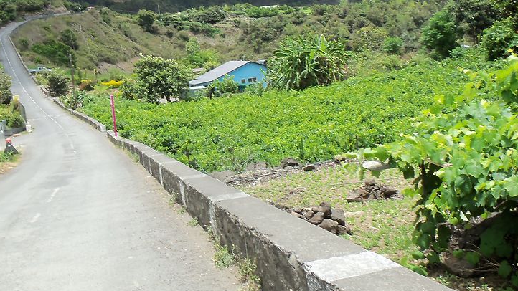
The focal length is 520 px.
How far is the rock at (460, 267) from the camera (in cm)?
391.2
